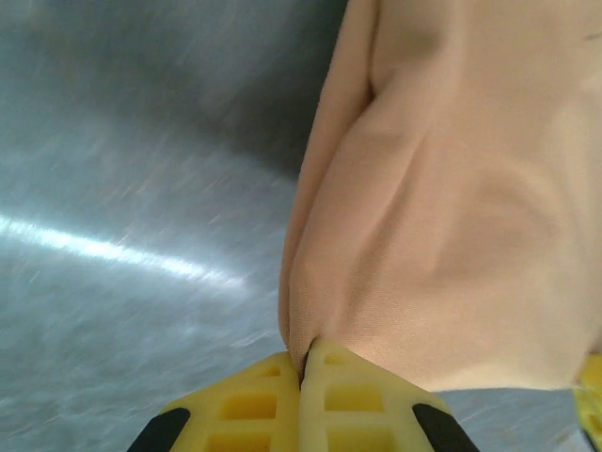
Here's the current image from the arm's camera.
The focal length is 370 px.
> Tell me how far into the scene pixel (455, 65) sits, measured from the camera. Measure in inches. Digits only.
5.3
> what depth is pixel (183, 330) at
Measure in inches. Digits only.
6.1
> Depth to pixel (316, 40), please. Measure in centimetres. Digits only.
11.8
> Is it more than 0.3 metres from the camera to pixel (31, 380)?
No.
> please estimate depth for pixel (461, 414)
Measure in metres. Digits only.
0.322
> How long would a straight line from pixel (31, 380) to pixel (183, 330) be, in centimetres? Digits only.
5.7
